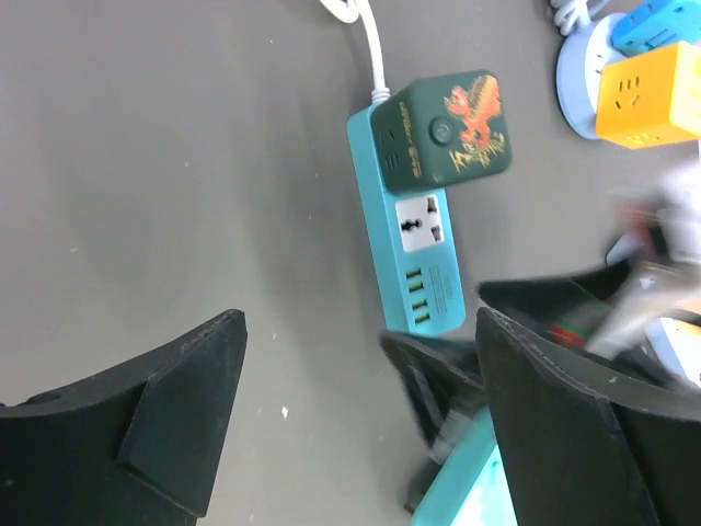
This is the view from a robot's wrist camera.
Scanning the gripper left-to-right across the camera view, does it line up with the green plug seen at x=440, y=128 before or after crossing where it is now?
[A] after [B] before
A
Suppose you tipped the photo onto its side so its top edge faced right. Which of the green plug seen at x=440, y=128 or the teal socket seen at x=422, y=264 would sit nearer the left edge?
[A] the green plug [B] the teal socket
B
